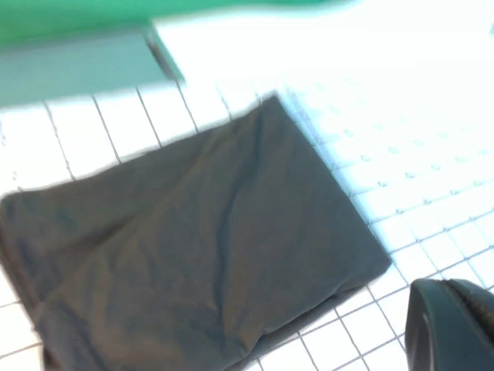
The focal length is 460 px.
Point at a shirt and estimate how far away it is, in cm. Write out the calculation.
Location: (186, 242)
Edge pixels: (30, 316), (348, 197)
Apparent span = sqrt((348 - 30)^2 + (316 - 197)^2) = 340 px
Physical span: about 32.2 cm
Depth = focal length * physical span / apparent span = 460 * 32.2 / 340 = 43.6 cm
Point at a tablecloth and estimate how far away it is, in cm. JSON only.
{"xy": [454, 180], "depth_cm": 61.6}
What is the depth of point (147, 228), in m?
0.416
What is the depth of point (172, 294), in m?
0.398
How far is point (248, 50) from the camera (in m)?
0.639
